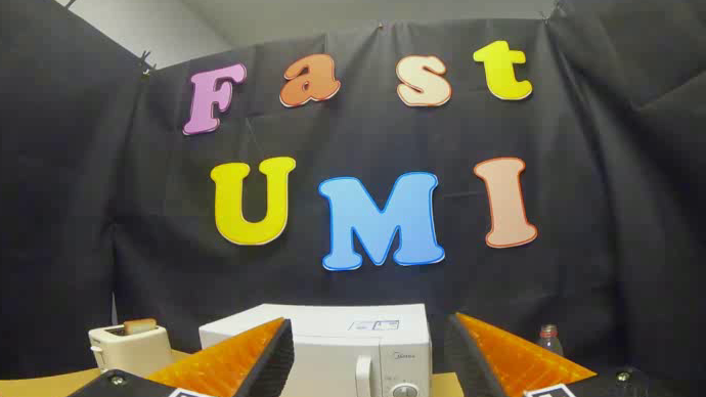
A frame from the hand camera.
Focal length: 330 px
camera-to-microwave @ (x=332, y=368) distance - 446 mm.
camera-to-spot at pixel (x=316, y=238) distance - 957 mm.
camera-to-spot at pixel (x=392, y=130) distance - 1007 mm.
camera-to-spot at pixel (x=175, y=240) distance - 1032 mm.
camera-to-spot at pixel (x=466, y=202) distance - 902 mm.
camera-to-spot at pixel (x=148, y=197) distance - 1085 mm.
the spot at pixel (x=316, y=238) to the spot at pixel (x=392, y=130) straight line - 439 mm.
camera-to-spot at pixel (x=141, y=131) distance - 1175 mm.
